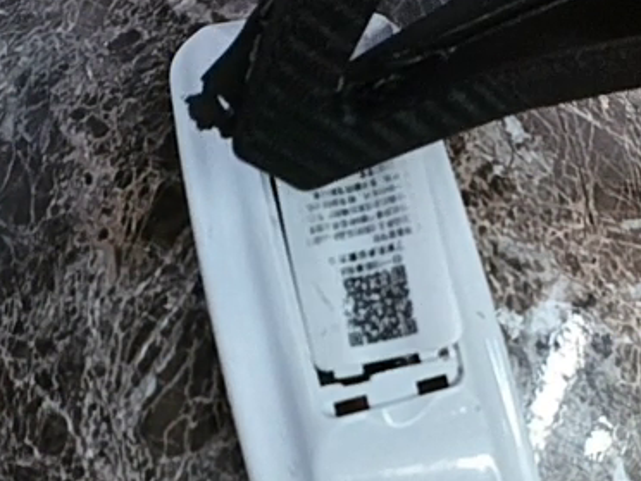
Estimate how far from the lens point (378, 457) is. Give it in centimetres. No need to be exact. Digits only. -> 8
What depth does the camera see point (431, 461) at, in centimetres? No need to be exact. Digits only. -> 9
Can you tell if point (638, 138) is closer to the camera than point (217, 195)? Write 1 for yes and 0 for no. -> 0
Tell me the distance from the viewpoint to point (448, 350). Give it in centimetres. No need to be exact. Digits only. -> 9
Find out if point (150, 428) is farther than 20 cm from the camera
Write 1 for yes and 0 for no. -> 0
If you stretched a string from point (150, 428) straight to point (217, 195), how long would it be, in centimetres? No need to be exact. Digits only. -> 4
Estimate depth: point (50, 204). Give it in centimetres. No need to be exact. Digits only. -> 11
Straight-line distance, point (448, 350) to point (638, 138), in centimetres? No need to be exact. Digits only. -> 9
